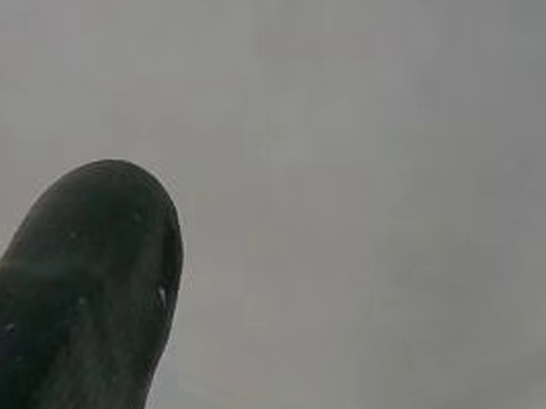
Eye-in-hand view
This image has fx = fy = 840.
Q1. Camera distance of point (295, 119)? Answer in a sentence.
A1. Relative to the camera, point (295, 119) sits at a depth of 0.397 meters.

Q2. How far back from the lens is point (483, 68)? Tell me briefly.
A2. The range from the camera to point (483, 68) is 0.345 meters.

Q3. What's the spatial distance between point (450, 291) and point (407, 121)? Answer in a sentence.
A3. Taking depth into account, point (450, 291) and point (407, 121) are 0.136 meters apart.

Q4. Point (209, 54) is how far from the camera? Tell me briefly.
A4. Measured from the camera, point (209, 54) is 0.376 meters away.

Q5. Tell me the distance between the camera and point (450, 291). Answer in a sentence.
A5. As far as I can tell, point (450, 291) is 0.474 meters from the camera.

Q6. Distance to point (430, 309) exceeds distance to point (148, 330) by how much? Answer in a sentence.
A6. Compared with point (148, 330), point (430, 309) is farther from the lens by 0.399 meters.

